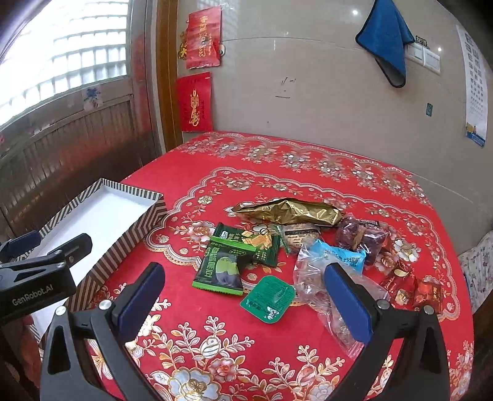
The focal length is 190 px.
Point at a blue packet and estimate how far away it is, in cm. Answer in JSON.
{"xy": [342, 254], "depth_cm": 21.3}
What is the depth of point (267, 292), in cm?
19.2
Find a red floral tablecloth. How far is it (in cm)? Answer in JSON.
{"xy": [246, 355], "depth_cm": 14.9}
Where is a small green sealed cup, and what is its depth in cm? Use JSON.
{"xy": [268, 299], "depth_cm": 18.5}
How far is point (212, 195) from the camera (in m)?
0.363
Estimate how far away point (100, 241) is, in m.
0.255
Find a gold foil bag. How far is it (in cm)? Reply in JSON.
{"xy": [290, 211], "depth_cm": 28.8}
